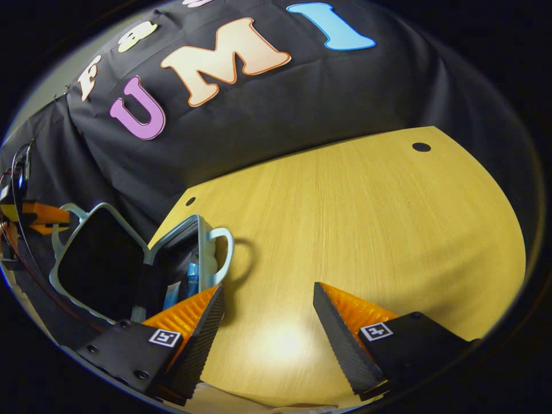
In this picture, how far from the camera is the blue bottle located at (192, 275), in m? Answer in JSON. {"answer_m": 0.323}
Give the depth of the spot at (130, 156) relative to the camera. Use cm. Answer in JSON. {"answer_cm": 68.4}
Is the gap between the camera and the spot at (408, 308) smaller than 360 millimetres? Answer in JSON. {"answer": true}
